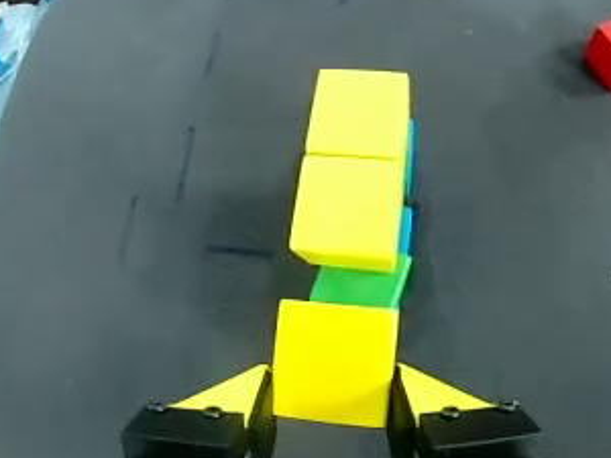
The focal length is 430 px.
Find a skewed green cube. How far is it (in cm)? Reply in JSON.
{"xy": [371, 290], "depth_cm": 14.6}
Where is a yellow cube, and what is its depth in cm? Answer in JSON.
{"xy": [335, 351], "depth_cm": 10.0}
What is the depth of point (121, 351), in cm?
21.8
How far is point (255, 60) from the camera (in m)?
0.253
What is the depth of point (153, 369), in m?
0.212
